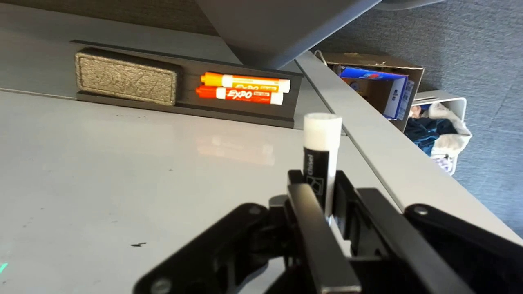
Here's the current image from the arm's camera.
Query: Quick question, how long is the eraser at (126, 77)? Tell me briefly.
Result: Estimated 13.1 cm.
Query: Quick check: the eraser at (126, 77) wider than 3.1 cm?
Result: yes
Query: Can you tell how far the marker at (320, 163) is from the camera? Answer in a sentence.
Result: The marker at (320, 163) sits about 14.6 cm away.
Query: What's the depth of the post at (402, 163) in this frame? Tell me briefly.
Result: Around 40.0 cm.
